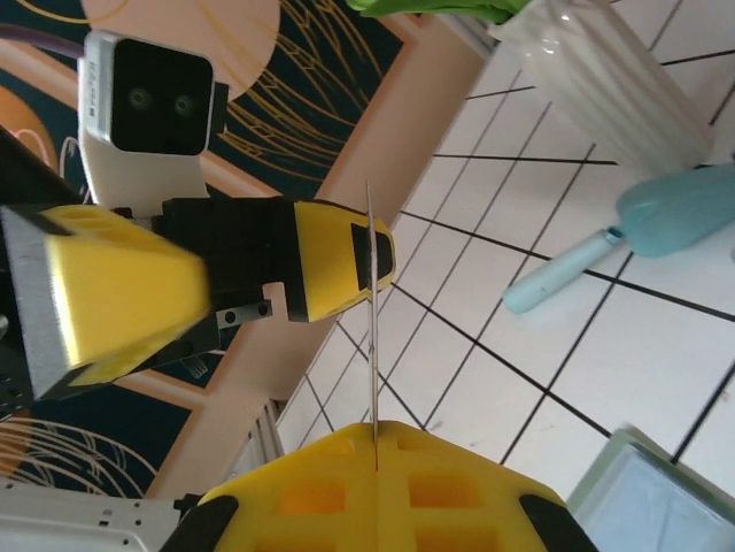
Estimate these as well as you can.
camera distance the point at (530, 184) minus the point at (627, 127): 0.173 m
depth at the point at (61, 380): 0.122 m
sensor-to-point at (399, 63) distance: 0.723 m
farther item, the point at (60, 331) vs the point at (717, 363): The point at (717, 363)
